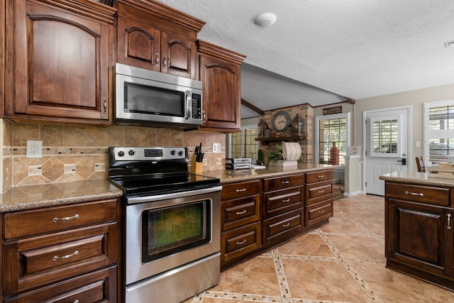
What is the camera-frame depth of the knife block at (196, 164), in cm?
227.5
